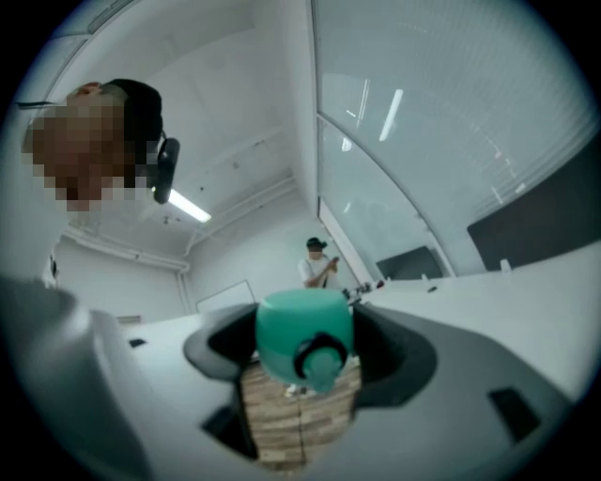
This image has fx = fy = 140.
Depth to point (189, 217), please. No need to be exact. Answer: 277 centimetres
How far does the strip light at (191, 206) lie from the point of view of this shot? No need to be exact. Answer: 191 centimetres
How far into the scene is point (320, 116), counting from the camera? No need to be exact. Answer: 105 centimetres
